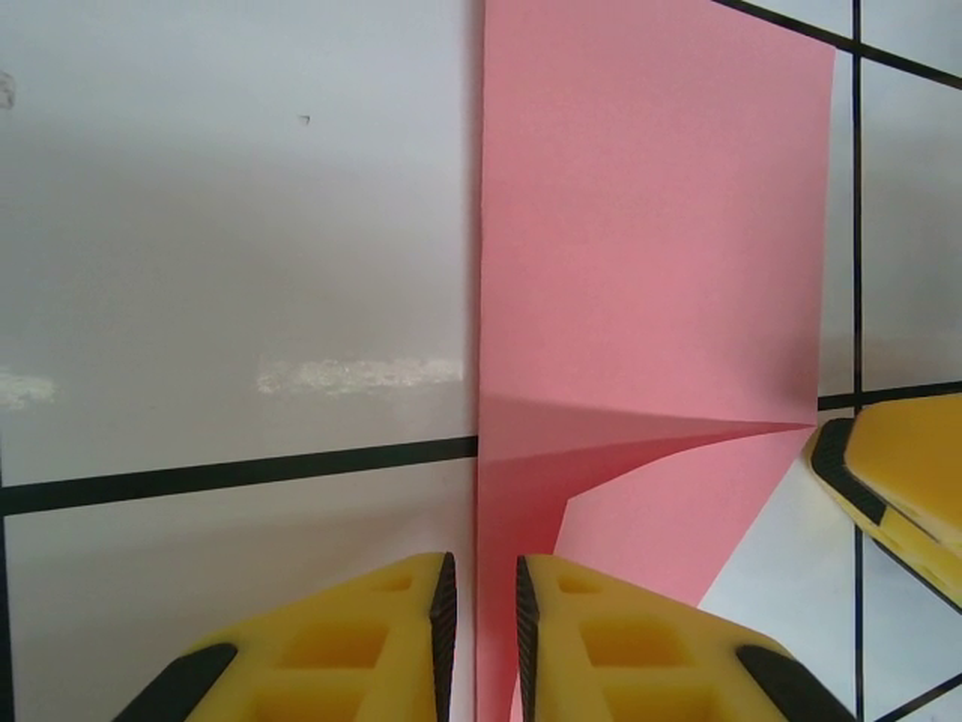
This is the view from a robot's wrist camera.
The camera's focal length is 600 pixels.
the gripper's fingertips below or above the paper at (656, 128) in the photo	below
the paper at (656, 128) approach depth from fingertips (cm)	7.4
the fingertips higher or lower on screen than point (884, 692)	higher
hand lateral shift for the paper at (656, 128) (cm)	right by 3.8
